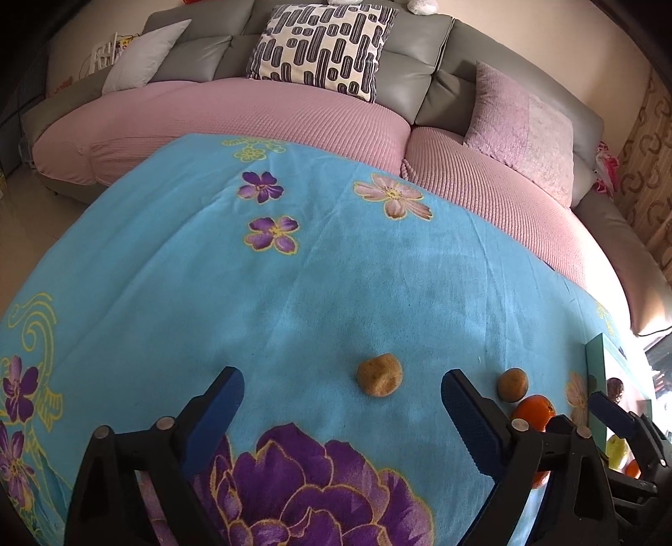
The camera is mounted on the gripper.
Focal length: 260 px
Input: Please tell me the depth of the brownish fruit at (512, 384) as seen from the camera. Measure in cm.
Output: 14.7 centimetres
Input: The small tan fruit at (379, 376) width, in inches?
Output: 1.0 inches
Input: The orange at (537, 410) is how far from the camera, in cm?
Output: 12.6 centimetres
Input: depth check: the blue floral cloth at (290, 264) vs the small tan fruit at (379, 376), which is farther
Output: the blue floral cloth
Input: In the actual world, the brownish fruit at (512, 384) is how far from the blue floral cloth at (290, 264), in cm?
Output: 18.0 centimetres
